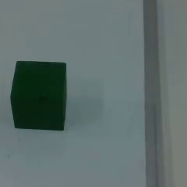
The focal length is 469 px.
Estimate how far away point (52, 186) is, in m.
0.424
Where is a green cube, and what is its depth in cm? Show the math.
Location: (39, 95)
Edges: (36, 129), (40, 61)
Apparent size = √((40 − 36)² + (129 − 61)²) = 68 px
True size ≈ 6.7 cm
Distance = focal length × true size / apparent size = 469 × 6.7 / 68 = 46.2 cm
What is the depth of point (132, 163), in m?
0.436
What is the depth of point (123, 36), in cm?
54.7
